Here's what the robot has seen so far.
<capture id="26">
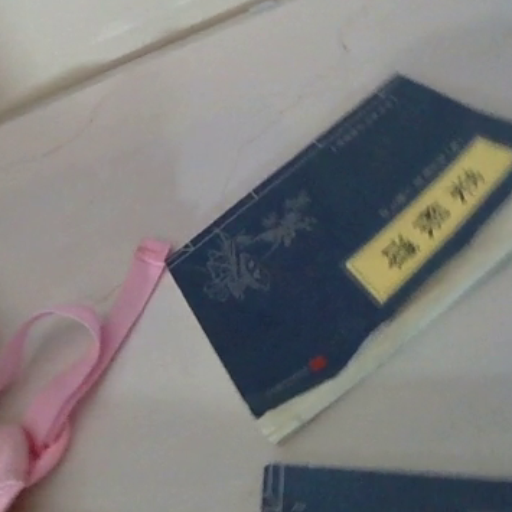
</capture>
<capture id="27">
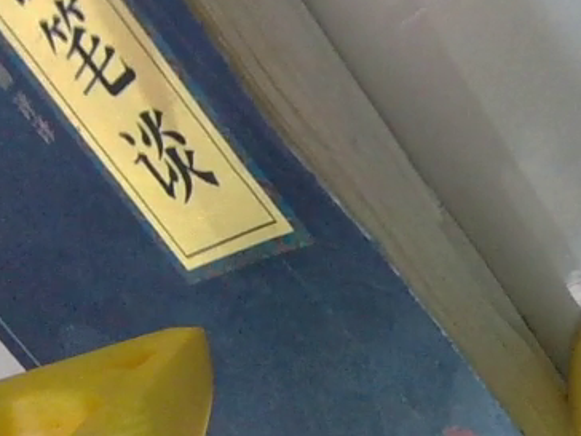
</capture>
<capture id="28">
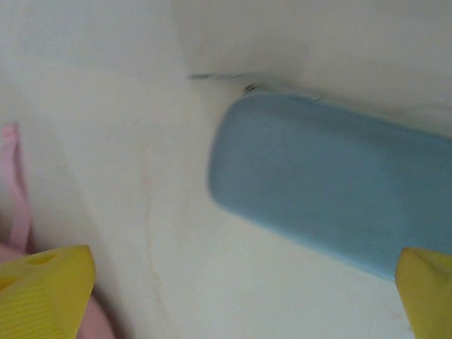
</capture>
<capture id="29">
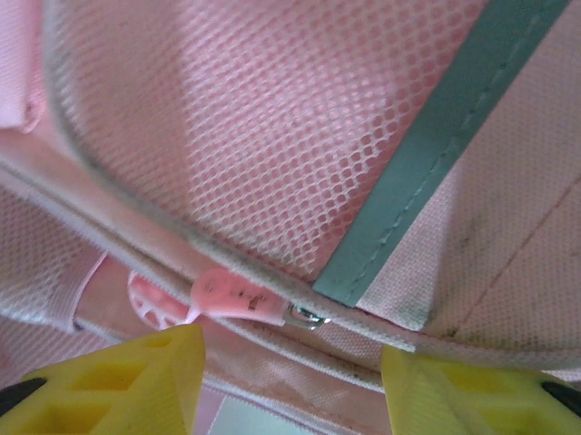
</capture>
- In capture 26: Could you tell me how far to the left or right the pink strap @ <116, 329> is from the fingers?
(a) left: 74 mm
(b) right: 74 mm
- a
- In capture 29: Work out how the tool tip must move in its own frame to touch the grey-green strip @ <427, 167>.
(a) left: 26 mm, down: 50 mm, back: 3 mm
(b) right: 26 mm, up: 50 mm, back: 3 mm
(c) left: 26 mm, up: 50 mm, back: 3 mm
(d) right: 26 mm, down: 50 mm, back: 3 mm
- b
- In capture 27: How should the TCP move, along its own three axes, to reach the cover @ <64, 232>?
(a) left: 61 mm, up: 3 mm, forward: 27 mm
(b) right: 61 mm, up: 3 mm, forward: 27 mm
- a
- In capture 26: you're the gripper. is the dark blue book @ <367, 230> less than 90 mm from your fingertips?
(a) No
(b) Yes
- a
